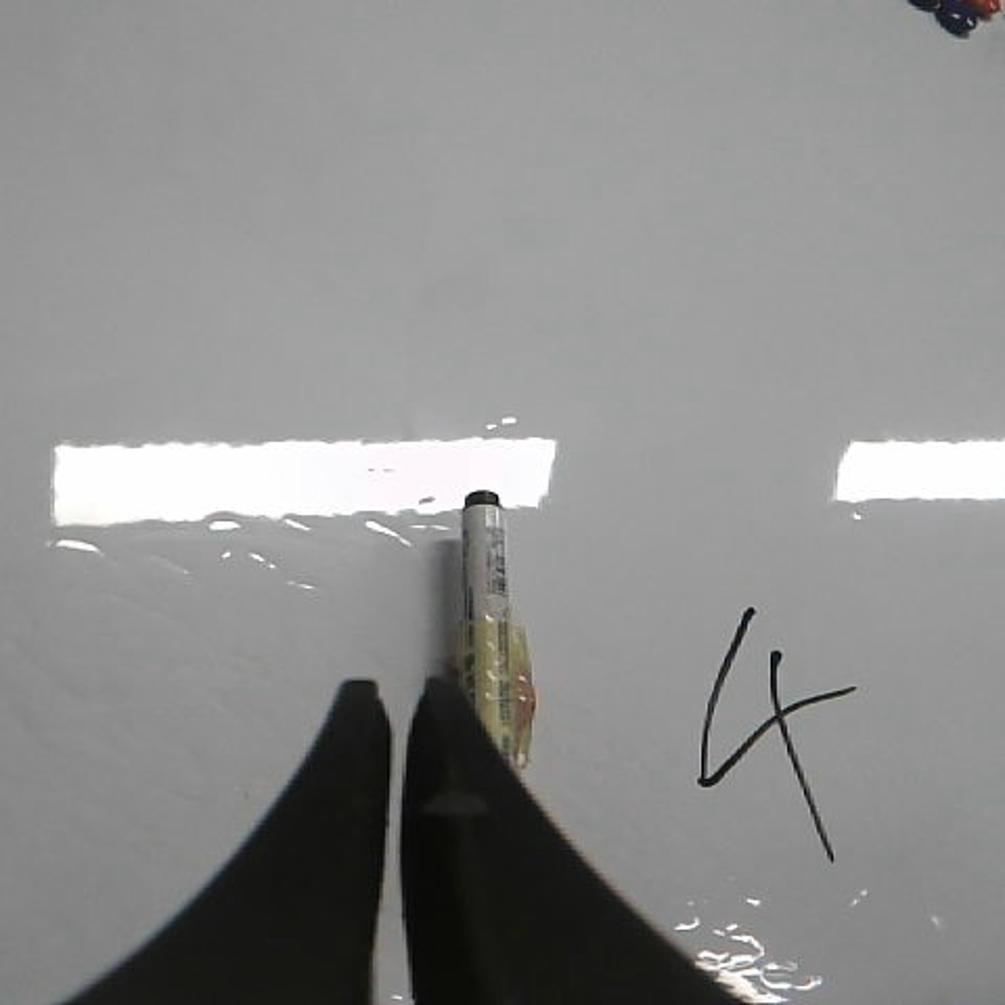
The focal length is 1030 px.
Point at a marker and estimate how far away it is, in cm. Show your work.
Position in the image: (493, 643)
Opposite edges: (461, 634), (519, 625)
Size in pixels = sqrt((519 - 461)^2 + (634 - 625)^2) = 59 px
True size: about 2.1 cm
Distance from the camera = focal length * true size / size in pixels = 1030 * 2.1 / 59 = 36.7 cm
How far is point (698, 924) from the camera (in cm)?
35.1
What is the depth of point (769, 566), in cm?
42.4
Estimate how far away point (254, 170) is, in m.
0.427
